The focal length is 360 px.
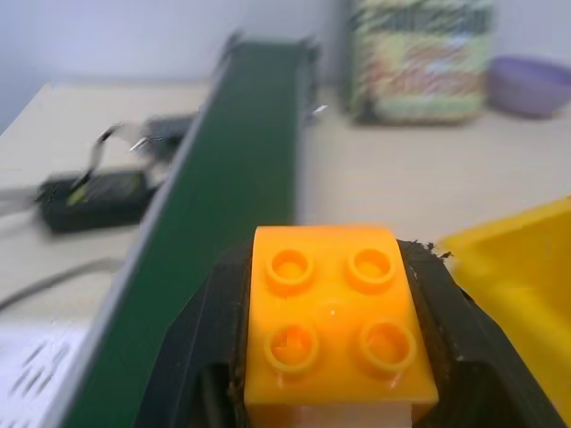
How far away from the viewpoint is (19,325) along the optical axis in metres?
0.25

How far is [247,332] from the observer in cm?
6.7

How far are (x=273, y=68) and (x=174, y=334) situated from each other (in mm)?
434

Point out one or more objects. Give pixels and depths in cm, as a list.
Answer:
- block (336, 323): 6.8 cm

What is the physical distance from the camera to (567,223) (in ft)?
0.76

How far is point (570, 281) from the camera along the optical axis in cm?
24.8

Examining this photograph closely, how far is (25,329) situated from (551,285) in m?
0.37

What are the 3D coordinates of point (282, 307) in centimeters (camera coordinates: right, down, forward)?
(-0.1, 1.8, 7.0)

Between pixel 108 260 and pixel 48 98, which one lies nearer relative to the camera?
pixel 108 260

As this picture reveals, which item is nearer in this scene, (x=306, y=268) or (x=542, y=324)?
(x=306, y=268)

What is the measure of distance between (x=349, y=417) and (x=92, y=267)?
28.6 cm

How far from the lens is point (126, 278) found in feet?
0.62

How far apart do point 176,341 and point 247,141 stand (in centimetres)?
26.0

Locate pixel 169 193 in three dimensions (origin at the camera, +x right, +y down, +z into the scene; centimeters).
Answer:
(-7.9, -1.4, 24.9)

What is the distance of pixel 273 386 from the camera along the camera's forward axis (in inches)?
2.44

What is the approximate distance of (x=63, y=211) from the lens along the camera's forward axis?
300mm

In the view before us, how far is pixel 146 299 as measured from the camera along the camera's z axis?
7.11 inches

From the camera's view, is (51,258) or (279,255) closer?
(279,255)
